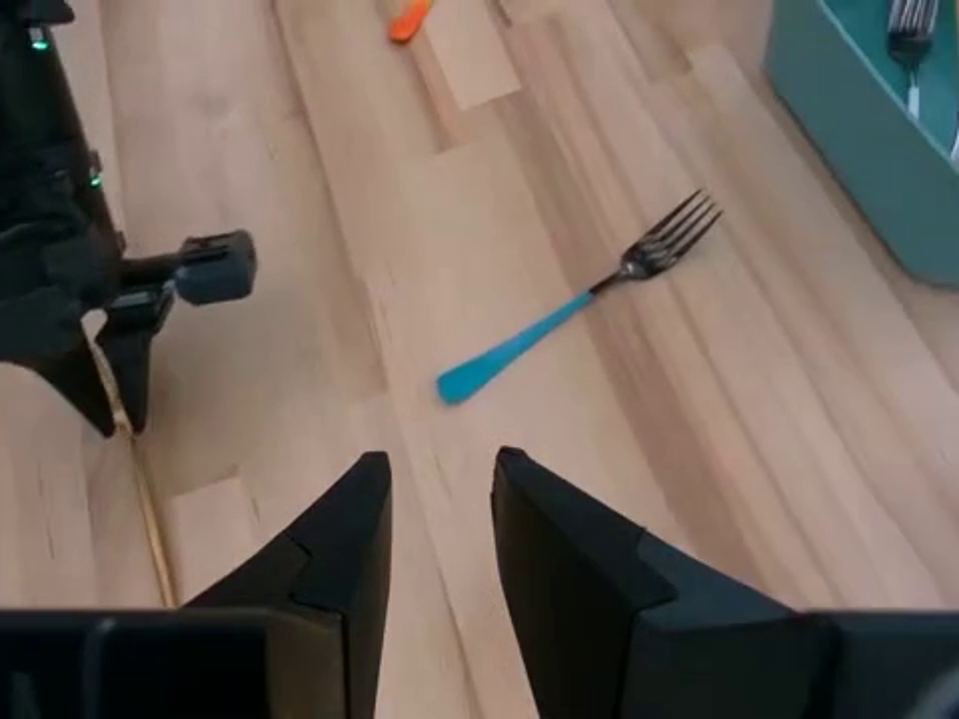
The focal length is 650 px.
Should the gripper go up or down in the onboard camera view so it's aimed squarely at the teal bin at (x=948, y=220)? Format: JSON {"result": "up"}
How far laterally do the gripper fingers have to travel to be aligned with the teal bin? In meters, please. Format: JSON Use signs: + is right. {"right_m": 0.227}
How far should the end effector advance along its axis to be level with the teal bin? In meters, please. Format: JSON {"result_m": 0.180}
